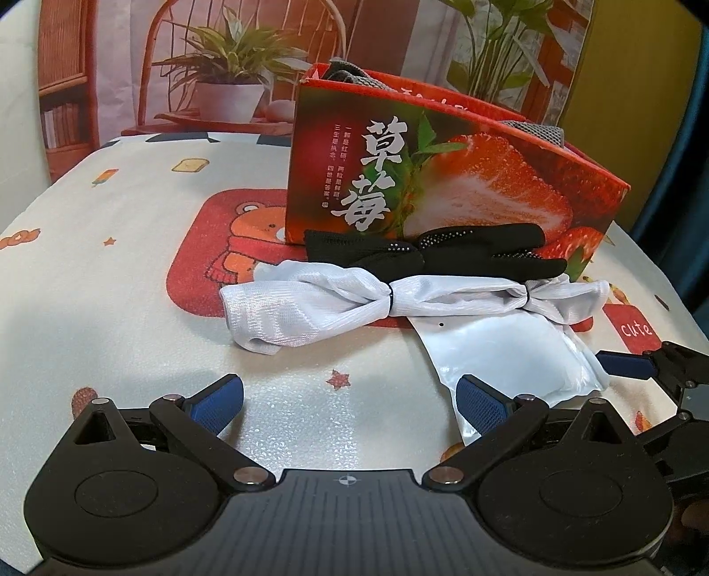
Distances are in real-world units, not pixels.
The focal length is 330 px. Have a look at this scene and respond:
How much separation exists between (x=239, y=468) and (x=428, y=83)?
69.8 cm

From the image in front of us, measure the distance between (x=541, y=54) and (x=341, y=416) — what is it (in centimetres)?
78.3

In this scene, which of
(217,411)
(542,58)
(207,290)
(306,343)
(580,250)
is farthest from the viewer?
(542,58)

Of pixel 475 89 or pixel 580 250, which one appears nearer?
pixel 580 250

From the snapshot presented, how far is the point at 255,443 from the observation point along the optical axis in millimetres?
144

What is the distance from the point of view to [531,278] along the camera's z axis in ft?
0.743

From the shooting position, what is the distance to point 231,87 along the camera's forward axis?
1.710 feet

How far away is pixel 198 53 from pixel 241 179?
0.402 m

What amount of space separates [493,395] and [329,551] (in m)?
0.088

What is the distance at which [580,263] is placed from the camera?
0.281 m

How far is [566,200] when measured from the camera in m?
0.231

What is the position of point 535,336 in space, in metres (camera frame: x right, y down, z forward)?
(0.139, 0.028, 0.217)

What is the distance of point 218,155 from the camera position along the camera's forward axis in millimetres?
378

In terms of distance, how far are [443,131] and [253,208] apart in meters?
0.183

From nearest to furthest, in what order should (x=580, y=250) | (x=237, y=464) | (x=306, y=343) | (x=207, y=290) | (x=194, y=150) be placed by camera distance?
1. (x=237, y=464)
2. (x=306, y=343)
3. (x=207, y=290)
4. (x=580, y=250)
5. (x=194, y=150)

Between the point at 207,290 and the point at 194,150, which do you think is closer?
the point at 207,290

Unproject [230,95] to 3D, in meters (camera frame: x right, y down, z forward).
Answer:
(-0.232, -0.401, 0.532)

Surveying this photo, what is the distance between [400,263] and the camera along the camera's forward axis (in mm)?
218

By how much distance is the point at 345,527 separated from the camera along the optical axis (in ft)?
0.153

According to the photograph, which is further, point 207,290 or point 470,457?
point 207,290

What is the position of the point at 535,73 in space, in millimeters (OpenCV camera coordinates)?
(404, -488, 506)

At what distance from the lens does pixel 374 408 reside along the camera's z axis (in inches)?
6.66

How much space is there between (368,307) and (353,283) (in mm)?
17
